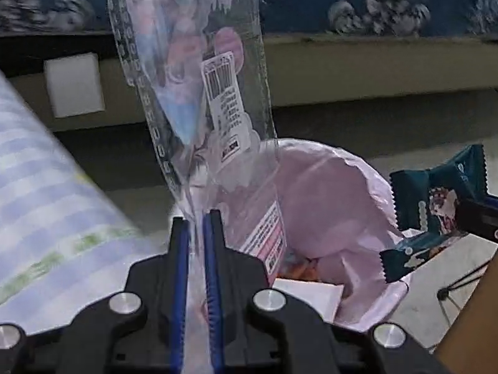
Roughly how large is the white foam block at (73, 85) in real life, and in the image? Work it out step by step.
Real span: about 8.7 cm
Edge pixels: (47, 90), (100, 81)
Span in pixels = sqrt((100 - 47)^2 + (90 - 81)^2) = 54 px
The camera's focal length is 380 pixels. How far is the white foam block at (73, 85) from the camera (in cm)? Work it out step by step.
Depth = focal length * real span / span in pixels = 380 * 8.7 / 54 = 61.2 cm
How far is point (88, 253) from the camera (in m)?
0.208
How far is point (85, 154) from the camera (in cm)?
82.5
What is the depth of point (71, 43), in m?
0.555
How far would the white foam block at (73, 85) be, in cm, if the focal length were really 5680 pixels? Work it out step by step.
Depth = focal length * real span / span in pixels = 5680 * 8.7 / 54 = 915.1 cm
